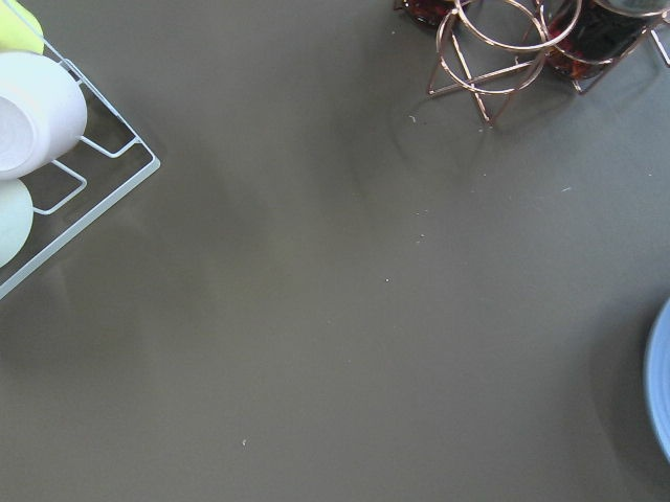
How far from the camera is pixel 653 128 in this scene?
433 mm

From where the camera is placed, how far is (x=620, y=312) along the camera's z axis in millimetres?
403

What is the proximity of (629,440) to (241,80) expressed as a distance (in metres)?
0.445

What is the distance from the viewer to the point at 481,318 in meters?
0.402

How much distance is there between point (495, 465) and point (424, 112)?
30.1cm

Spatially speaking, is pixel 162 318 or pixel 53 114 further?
pixel 162 318

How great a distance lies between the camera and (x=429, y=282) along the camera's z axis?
40.7 cm

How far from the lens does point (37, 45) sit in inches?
13.13

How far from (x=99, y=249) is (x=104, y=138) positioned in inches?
3.92

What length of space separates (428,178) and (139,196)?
251mm

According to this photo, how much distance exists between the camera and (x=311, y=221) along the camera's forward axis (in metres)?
0.417

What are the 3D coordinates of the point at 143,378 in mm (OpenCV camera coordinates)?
(-154, 100, 393)

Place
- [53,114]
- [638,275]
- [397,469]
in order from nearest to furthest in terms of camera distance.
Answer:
[53,114], [397,469], [638,275]

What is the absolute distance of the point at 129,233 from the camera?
41.4 cm

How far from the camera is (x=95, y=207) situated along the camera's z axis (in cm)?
40.6

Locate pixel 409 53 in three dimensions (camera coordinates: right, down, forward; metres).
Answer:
(0.068, -0.183, 0.445)

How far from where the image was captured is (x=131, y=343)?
39.8 cm

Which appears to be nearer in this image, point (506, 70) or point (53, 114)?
point (53, 114)

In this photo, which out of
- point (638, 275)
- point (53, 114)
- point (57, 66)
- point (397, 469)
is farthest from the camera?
point (638, 275)

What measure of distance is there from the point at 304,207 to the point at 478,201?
5.93 inches

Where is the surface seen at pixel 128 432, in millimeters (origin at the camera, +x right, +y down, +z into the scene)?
(-164, 142, 385)

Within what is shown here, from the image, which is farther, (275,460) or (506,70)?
(506,70)

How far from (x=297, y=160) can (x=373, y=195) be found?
73 millimetres
